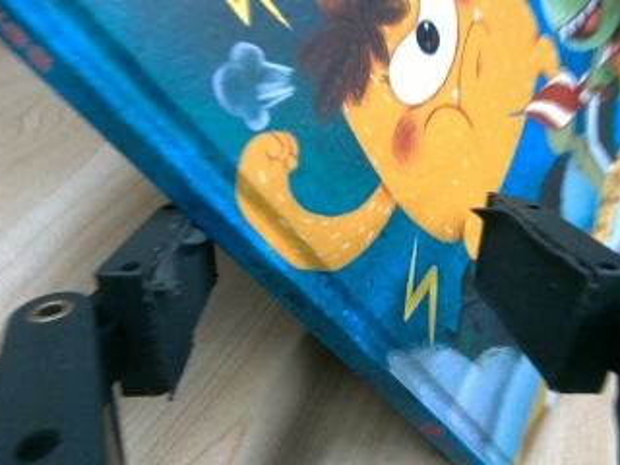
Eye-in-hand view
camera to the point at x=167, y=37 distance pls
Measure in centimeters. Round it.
Somewhere near 8 centimeters.
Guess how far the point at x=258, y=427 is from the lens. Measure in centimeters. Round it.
Roughly 13 centimeters from the viewpoint.
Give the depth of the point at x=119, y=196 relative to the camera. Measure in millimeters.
Maybe 177 millimeters.
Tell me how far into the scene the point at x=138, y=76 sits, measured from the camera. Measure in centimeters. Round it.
It's roughly 8 centimeters from the lens.
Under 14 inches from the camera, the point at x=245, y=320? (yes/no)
yes
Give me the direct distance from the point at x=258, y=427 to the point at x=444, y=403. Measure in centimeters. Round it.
About 6 centimeters apart.
